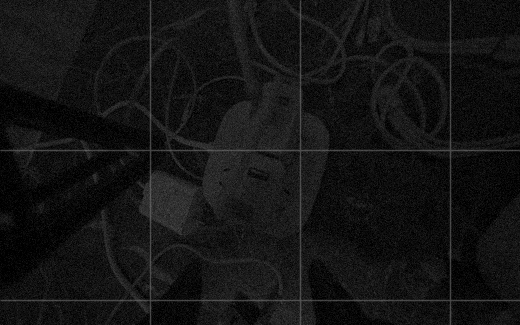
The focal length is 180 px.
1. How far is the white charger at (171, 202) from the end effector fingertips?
approx. 0.119 m
